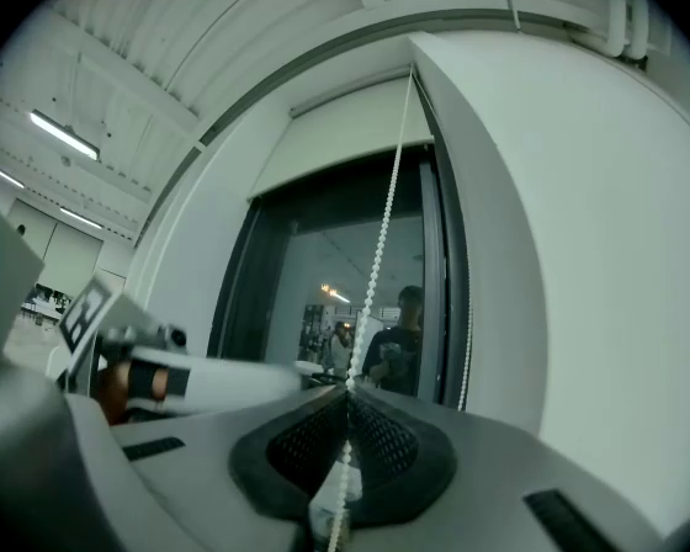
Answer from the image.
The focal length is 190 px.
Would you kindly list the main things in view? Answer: Gripper, beaded chain, window, blind, ceiling lights
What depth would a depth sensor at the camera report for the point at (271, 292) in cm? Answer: 57.0
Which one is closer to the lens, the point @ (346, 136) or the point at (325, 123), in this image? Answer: point @ (346, 136)
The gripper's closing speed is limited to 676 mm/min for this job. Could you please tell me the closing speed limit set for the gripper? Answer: The gripper's closing speed is limited to 676 mm/min.
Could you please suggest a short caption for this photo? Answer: Gripper holding a beaded blind cord
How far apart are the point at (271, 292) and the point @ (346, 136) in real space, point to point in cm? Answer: 60.8
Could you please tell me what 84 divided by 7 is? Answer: 84 divided by 7 is 12.
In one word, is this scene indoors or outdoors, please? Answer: Indoors
